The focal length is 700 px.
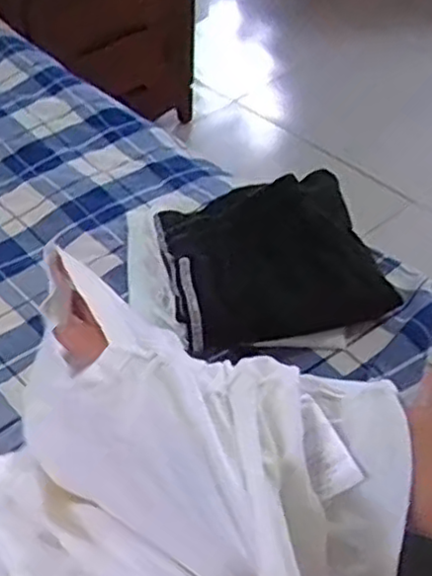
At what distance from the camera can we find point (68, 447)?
1.621 ft

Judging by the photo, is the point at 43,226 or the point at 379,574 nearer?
the point at 379,574

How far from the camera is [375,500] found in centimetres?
40.4

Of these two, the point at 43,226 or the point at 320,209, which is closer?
the point at 320,209

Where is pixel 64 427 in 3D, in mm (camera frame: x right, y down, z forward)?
(-110, 101, 495)

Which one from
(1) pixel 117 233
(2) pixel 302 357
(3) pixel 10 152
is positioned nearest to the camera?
(2) pixel 302 357

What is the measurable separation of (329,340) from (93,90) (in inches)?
22.71

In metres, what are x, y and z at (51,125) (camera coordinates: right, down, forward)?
(-0.239, -0.230, 1.042)

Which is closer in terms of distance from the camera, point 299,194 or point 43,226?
point 299,194

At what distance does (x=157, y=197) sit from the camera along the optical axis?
92.4cm

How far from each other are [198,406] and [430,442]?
0.134 m

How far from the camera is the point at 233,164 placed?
194.3cm

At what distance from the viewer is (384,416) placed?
410 millimetres

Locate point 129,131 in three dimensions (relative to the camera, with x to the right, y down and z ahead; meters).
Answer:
(-0.124, -0.215, 1.027)

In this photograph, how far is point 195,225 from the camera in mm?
743

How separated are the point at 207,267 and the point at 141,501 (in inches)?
12.63

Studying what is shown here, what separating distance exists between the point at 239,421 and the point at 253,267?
337mm

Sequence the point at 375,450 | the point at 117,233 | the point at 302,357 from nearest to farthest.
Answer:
the point at 375,450 < the point at 302,357 < the point at 117,233

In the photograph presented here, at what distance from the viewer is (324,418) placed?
16.13 inches

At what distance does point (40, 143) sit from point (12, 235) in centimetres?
16.9

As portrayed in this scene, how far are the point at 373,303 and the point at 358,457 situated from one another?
1.214 feet

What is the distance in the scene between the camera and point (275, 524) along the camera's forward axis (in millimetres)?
367

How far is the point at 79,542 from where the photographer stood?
1.546 feet
